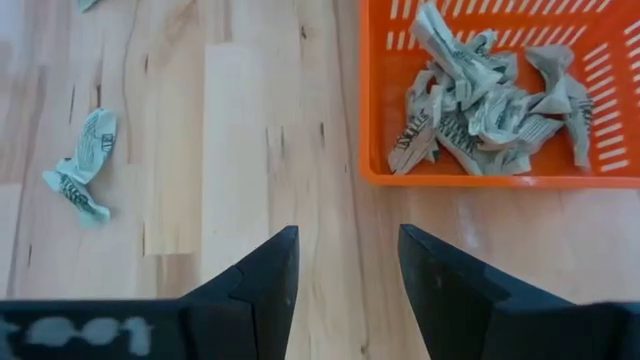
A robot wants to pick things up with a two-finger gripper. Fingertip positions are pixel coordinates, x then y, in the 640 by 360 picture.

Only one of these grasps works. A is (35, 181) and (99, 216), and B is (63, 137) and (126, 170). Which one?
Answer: B

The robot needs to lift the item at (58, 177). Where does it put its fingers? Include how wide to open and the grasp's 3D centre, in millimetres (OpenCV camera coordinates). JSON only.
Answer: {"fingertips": [[33, 176], [124, 162]], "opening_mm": 66, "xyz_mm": [-166, -9, 219]}

